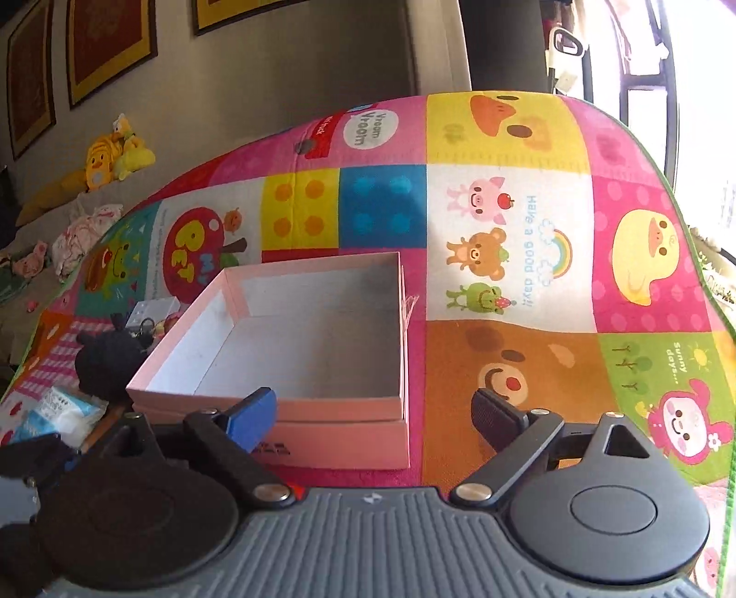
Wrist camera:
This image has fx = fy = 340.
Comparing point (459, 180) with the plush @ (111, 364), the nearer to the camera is the plush @ (111, 364).
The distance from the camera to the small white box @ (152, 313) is thirty-nine centimetres.
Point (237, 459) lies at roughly seven centimetres from the camera.
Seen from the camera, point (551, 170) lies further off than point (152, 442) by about twenty-seven centimetres.
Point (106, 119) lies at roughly one hundred nine centimetres from the camera.
